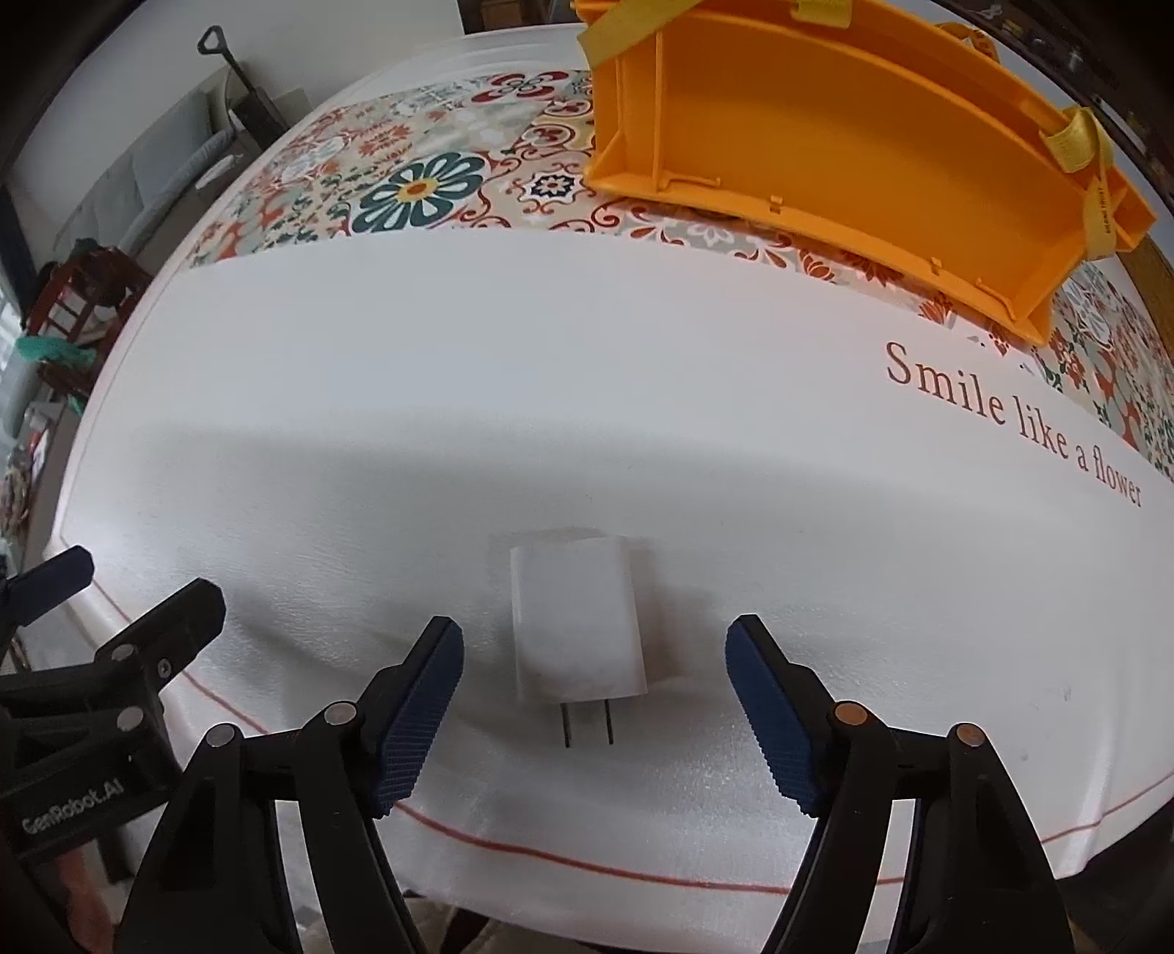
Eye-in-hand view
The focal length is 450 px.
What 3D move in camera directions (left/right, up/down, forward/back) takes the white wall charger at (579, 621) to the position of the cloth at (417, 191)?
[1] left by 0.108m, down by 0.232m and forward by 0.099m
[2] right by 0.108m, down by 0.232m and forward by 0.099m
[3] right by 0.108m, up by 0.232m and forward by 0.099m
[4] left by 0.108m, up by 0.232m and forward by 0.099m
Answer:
[4] left by 0.108m, up by 0.232m and forward by 0.099m
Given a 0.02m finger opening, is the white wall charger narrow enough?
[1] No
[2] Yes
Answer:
[1] No
